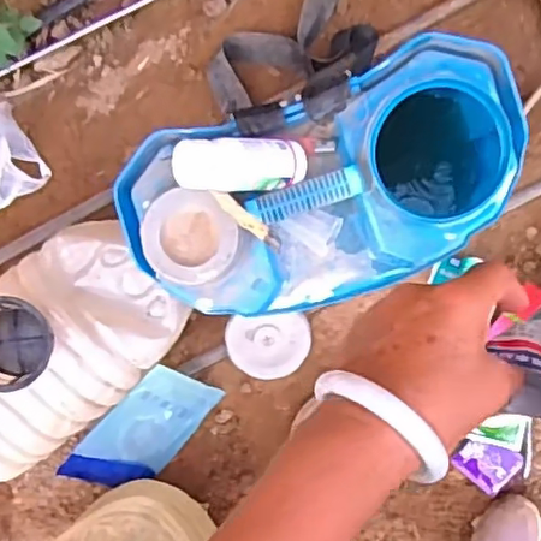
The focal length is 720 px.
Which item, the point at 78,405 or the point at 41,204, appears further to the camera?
the point at 41,204

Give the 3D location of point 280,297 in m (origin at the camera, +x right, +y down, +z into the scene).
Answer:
(0.010, 0.028, 0.709)

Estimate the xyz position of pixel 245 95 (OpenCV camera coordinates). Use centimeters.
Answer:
(-3.6, -25.7, 108.1)

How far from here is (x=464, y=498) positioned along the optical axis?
1.079 meters

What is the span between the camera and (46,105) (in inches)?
45.19

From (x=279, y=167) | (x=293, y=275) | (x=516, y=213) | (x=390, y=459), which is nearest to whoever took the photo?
(x=390, y=459)

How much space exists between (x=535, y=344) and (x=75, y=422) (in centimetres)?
73.6

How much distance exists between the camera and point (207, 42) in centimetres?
111.1

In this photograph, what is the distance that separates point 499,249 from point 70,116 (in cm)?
68.8

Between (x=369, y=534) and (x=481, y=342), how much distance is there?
2.860 ft

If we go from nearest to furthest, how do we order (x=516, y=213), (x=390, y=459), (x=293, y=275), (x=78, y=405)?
1. (x=390, y=459)
2. (x=293, y=275)
3. (x=78, y=405)
4. (x=516, y=213)

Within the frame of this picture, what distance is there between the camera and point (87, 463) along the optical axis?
107.7 cm

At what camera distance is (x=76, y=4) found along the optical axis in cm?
119.6

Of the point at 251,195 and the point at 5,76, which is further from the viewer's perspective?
the point at 5,76

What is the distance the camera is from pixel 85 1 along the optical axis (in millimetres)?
1191

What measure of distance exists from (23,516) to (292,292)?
722 mm

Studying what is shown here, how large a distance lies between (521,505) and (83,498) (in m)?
0.687

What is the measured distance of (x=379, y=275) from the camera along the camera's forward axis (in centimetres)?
68.8

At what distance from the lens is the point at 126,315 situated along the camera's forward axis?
3.206ft

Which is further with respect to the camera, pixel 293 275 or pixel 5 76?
pixel 5 76

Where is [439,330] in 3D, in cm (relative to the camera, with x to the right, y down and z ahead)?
(8.2, 2.9, 34.3)

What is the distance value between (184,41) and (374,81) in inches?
21.30

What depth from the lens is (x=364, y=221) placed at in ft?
2.246
